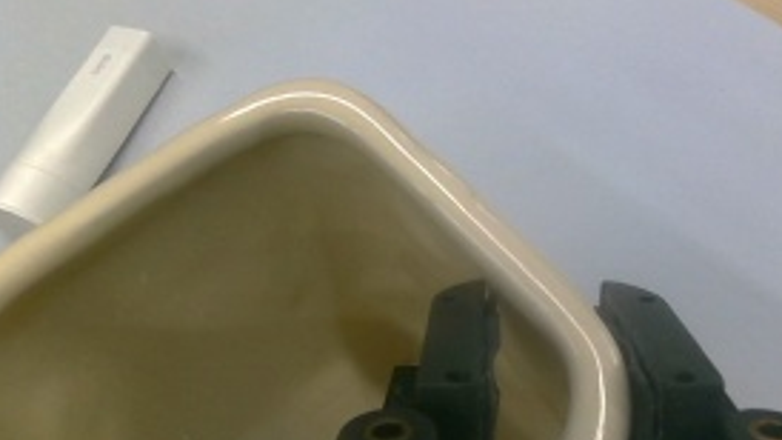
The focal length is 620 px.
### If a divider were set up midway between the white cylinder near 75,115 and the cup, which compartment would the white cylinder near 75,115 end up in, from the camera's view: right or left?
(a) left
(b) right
a

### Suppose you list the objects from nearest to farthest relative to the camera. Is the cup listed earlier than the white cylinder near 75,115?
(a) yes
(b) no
a

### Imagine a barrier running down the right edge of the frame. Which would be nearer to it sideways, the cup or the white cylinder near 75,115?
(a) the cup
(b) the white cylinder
a

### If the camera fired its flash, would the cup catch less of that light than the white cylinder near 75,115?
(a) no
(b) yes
a

